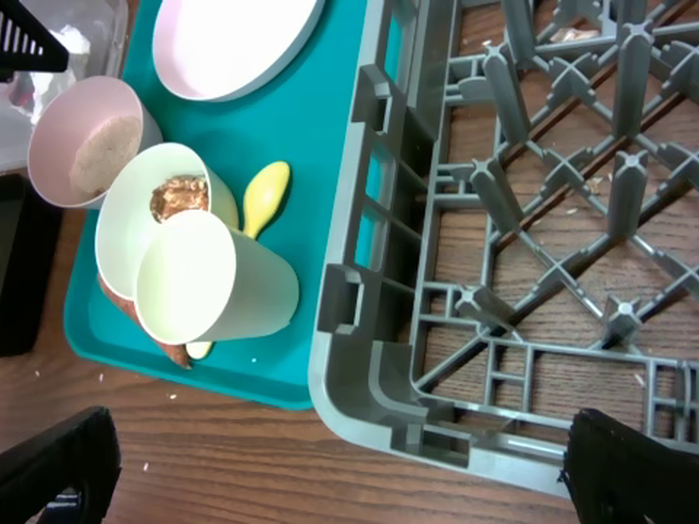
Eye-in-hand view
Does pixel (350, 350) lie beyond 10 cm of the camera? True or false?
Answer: True
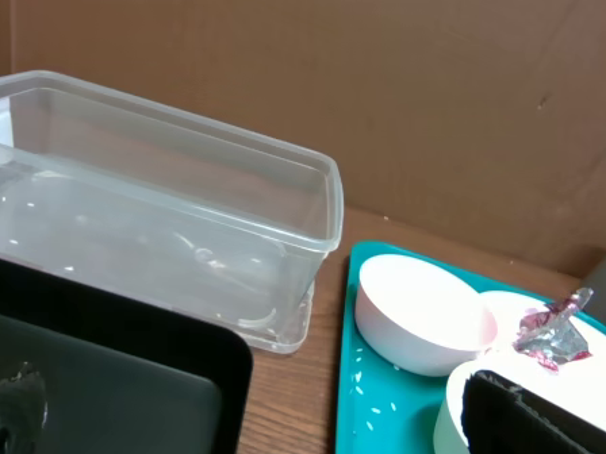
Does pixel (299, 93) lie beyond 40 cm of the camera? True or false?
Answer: True
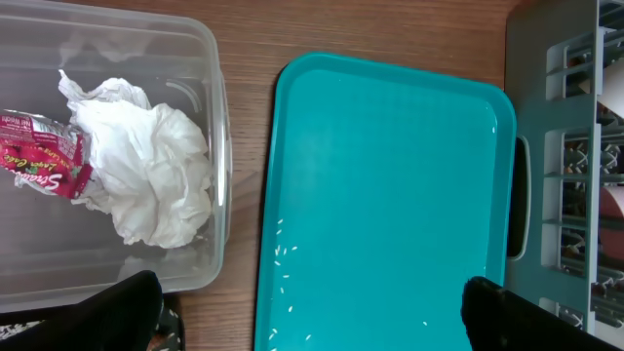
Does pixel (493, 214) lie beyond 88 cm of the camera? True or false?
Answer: False
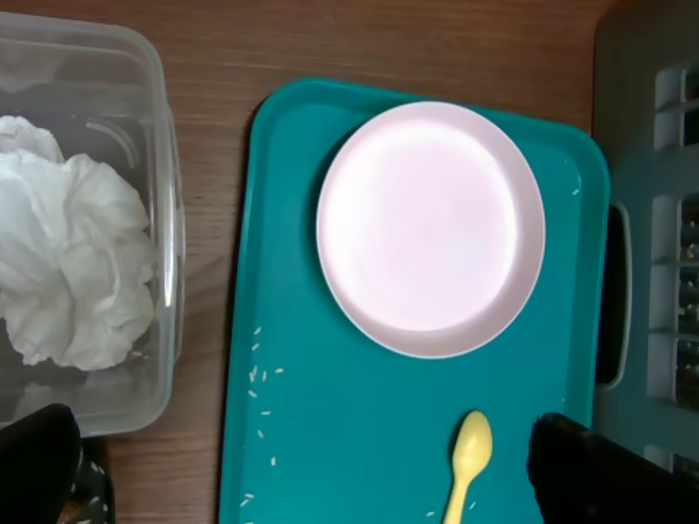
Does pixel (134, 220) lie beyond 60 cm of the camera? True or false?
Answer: False
